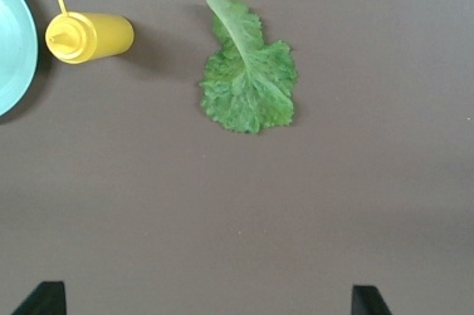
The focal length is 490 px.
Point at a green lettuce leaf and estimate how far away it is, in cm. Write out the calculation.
Location: (249, 75)
Edge pixels: (245, 132), (252, 14)
Apparent size = sqrt((252 - 245)^2 + (132 - 14)^2) = 118 px
Real size: about 13.9 cm
Depth = focal length * real size / apparent size = 490 * 13.9 / 118 = 57.7 cm
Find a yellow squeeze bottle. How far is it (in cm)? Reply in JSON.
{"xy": [79, 38], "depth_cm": 43.7}
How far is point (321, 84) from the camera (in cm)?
58.4
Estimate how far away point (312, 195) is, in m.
0.609
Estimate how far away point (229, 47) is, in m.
0.574
